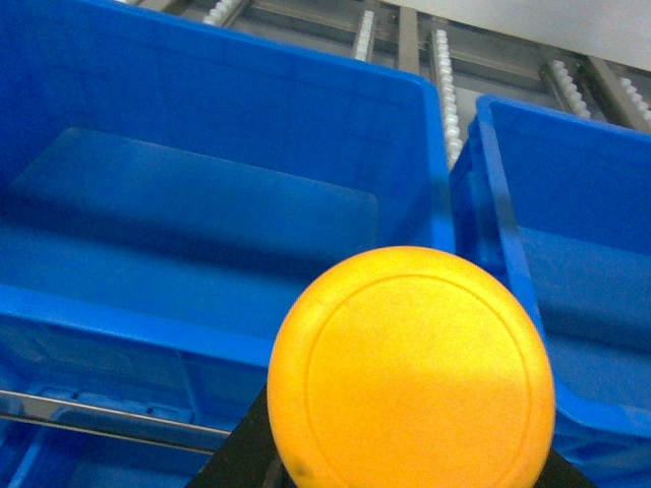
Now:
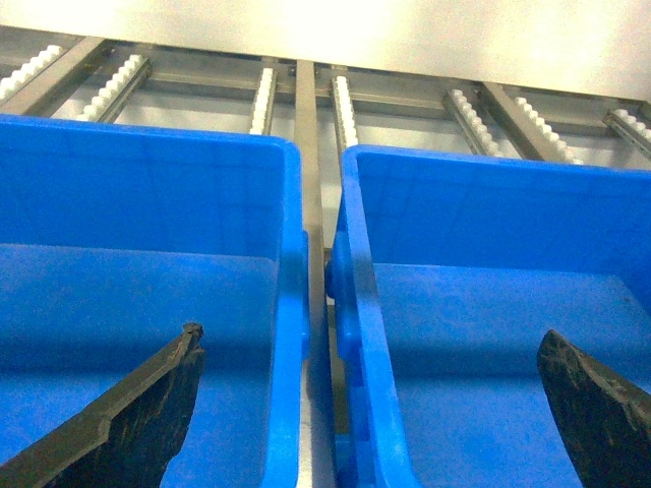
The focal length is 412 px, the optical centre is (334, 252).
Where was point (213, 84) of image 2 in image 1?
[312, 21]
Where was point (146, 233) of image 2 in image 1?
[268, 150]
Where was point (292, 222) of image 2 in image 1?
[437, 152]
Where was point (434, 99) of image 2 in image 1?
[532, 67]
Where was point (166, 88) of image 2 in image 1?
[266, 19]
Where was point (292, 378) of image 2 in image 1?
hidden
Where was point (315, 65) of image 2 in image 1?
[417, 14]
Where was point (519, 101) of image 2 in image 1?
[623, 81]
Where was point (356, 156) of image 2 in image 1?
[490, 104]
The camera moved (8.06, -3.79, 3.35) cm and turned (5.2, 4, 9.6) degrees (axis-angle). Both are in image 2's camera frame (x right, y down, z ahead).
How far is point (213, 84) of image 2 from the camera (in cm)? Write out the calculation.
Same point in image 1: (312, 21)
Lens distortion: small
Without the rotation = (312, 21) rotated by (-5.2, -4, -9.6) degrees = (251, 75)
Parallax in x = 251 - 213 = 38 px
Pixels from centre = 251 - 334 = -83 px
Depth = (focal length * move right - pixels from centre * move ahead) / parallax = (412 * 8.06 - (-83) * 3.35) / 38 = (3320.72 - (-278.05)) / 38 = 3598.77 / 38 = 94.7 cm
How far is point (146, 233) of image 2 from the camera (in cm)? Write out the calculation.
Same point in image 1: (268, 150)
Lens distortion: small
Without the rotation = (268, 150) rotated by (-5.2, -4, -9.6) degrees = (227, 202)
Parallax in x = 227 - 146 = 81 px
Pixels from centre = 227 - 334 = -107 px
Depth = (focal length * move right - pixels from centre * move ahead) / parallax = (412 * 8.06 - (-107) * 3.35) / 81 = (3320.72 - (-358.45)) / 81 = 3679.17 / 81 = 45.4 cm
